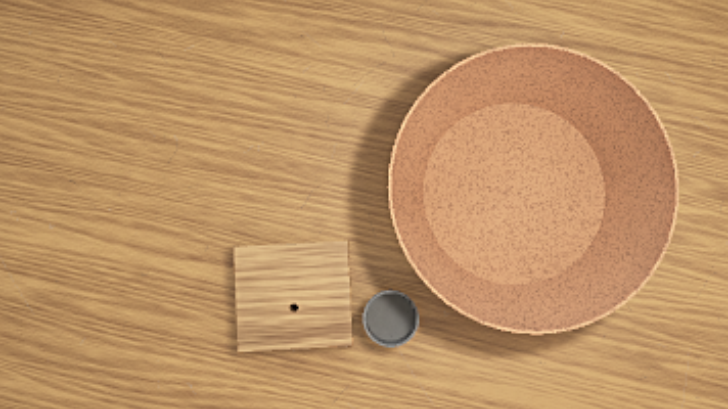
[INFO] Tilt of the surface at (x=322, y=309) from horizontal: 0 degrees
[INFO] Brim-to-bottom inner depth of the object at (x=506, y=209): 9.5 cm
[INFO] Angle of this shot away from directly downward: 2 degrees
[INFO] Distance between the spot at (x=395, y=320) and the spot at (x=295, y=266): 10.3 cm
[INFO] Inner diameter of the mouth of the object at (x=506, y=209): 23.0 cm
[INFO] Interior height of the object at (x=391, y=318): 2.4 cm
